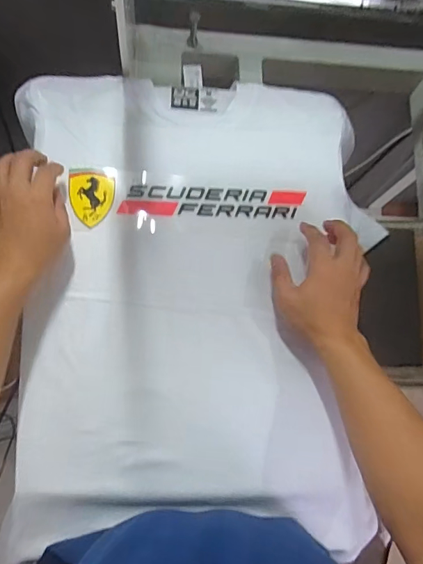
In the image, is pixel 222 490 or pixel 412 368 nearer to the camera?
pixel 222 490

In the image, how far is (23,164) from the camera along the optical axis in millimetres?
456

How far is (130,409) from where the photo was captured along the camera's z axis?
477 mm

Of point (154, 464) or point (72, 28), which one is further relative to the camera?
point (72, 28)

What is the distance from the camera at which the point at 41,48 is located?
81.2 cm

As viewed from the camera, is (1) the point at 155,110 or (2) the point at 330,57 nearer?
(1) the point at 155,110

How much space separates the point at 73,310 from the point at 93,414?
12.8cm

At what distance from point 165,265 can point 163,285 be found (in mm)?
27

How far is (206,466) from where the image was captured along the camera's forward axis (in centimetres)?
47.5

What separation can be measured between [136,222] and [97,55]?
1.633 feet

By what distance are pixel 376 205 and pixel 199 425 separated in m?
1.145

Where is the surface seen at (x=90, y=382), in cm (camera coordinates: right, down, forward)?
(-14.5, 12.0, 47.0)

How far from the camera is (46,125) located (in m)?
0.547

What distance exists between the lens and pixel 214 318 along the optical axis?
51.7 cm

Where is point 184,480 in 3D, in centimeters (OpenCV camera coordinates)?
(-3.3, 23.8, 46.7)

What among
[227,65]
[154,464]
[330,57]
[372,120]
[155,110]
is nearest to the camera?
[154,464]

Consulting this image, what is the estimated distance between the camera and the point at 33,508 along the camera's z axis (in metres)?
0.426

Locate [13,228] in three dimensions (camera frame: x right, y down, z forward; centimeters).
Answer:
(-20.7, -5.5, 42.4)

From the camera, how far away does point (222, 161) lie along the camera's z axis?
580 mm

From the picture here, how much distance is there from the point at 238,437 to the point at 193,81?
504 mm

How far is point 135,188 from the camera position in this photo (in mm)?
543

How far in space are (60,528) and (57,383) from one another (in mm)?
164

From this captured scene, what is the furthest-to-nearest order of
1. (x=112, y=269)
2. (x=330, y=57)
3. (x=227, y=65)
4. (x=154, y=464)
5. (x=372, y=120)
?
(x=372, y=120), (x=330, y=57), (x=227, y=65), (x=112, y=269), (x=154, y=464)
